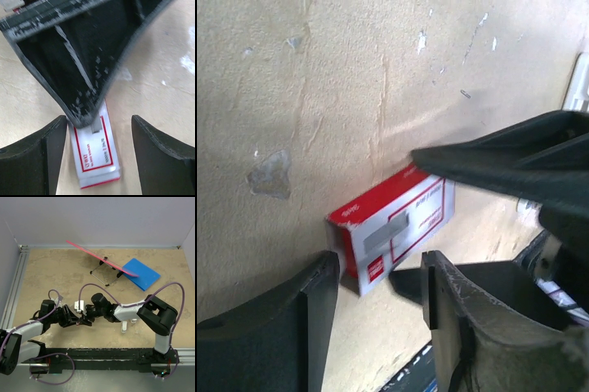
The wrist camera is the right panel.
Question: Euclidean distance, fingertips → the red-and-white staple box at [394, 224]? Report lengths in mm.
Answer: About 16 mm.

